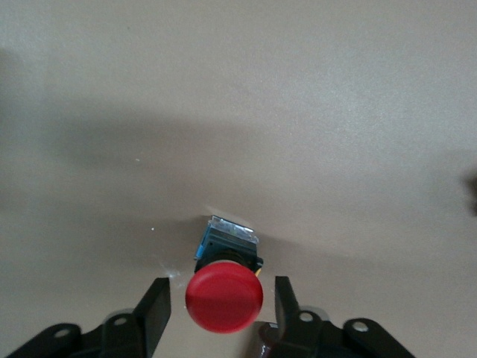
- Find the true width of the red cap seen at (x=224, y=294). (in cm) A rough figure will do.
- 4 cm
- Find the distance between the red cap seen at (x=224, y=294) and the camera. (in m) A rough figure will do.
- 0.14 m
